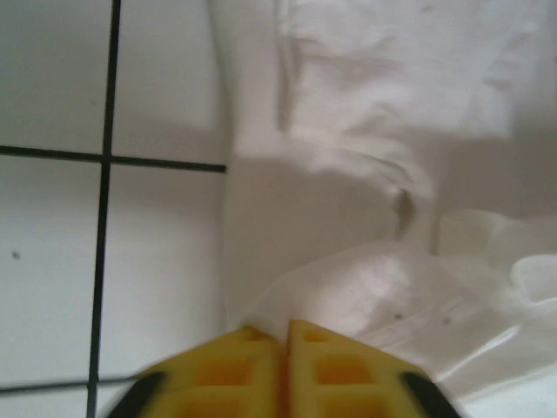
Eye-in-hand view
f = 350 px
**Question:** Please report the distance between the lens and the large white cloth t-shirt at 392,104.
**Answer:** 19.2 cm

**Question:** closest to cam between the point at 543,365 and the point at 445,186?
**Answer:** the point at 543,365

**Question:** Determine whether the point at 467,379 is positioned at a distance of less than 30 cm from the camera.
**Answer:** yes

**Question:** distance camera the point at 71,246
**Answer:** 15.0 cm

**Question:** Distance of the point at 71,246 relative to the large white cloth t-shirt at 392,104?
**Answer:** 17.6 cm

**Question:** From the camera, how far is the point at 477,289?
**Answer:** 17.0 cm

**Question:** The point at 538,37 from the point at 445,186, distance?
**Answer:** 14.3 cm

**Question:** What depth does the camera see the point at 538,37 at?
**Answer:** 23.6 cm

